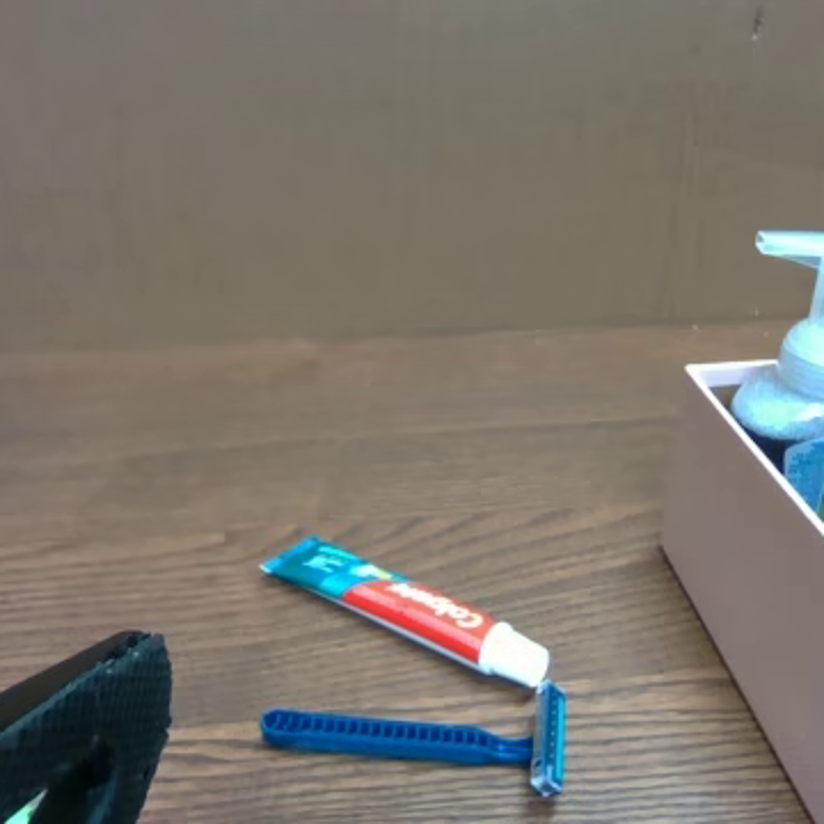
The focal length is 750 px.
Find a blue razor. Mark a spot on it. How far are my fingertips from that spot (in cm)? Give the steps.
Where the fingertips would meet: at (512, 677), depth ≈ 9.5 cm
Blue razor: at (296, 731), depth ≈ 27.4 cm
Forward = object depth - fingertip depth = 27.4 - 9.5 = 17.9 cm
Right of the fingertips ≈ -8.2 cm
Down from the fingertips ≈ 8.4 cm
Distance = √(forward² + right² + down²) = √(17.9² + (-8.2)² + 8.4²) = 21.4 cm
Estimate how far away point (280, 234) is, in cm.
56.1
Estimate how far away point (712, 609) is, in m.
0.33
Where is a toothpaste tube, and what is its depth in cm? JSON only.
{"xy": [321, 568], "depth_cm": 34.7}
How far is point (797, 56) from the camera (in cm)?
55.2
